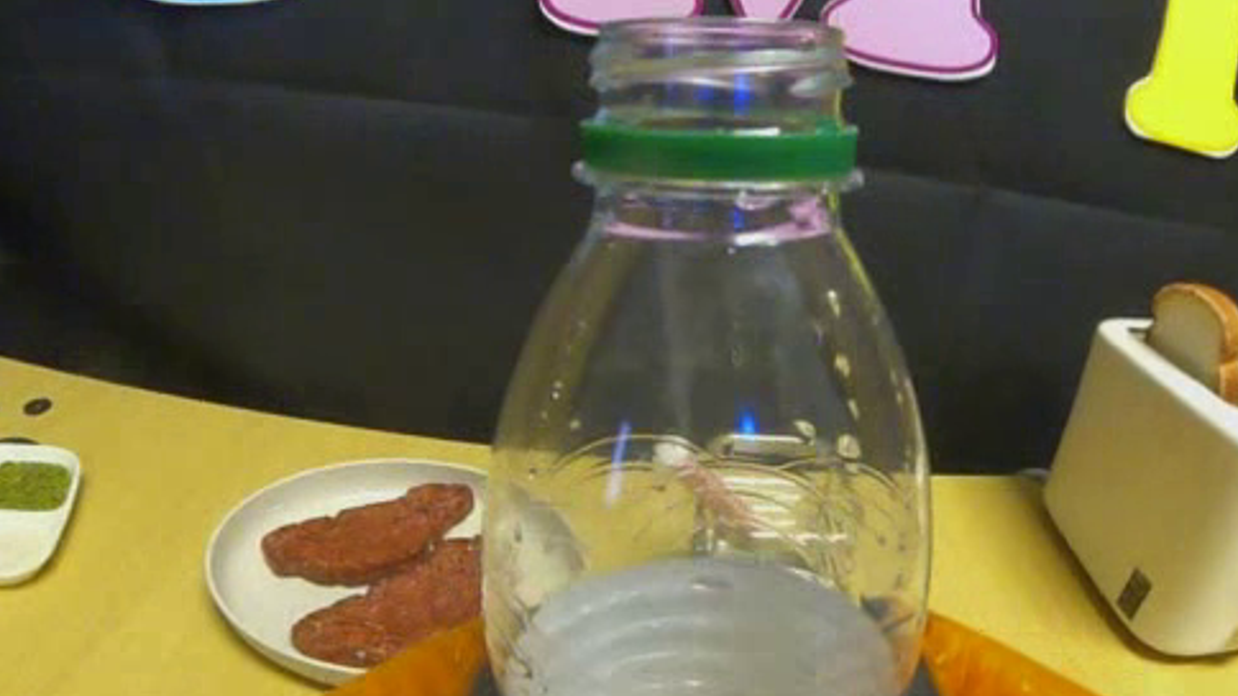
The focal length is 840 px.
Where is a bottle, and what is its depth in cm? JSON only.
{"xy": [709, 469], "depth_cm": 8.7}
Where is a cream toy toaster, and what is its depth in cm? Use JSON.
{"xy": [1211, 490], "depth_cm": 35.4}
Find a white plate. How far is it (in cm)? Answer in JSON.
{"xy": [267, 597], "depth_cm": 35.8}
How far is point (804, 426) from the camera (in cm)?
8.9
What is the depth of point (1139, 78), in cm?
65.1
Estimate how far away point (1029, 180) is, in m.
0.648
